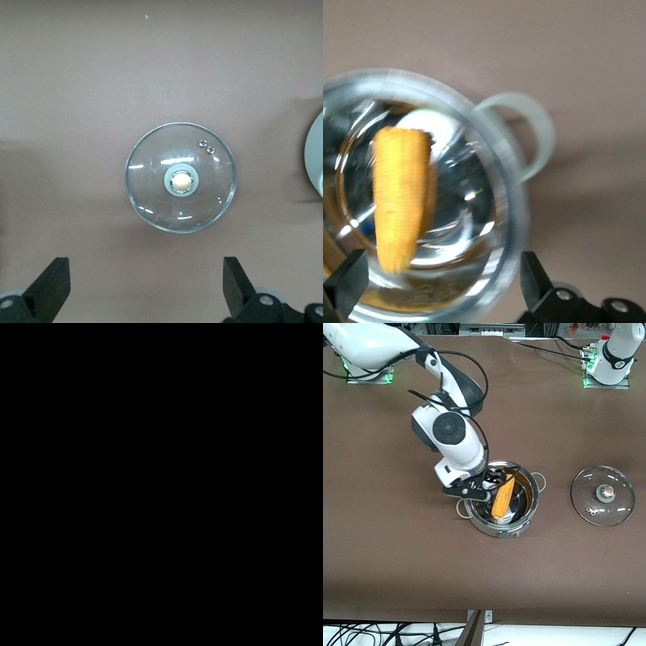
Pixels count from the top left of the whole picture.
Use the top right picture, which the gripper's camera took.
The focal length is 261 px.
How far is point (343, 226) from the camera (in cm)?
29.2
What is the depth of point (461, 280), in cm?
24.9
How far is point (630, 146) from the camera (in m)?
0.30
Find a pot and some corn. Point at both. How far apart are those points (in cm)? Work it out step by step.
Pot: at (506, 202), depth: about 21.4 cm
Corn: at (402, 196), depth: about 23.8 cm
Offset in the image plane: about 9.1 cm
Depth offset = 23.8 - 21.4 = 2.4 cm
Straight-line distance = sqrt(offset in the image plane^2 + depth offset^2) = sqrt(9.1^2 + 2.4^2) = 9.4 cm
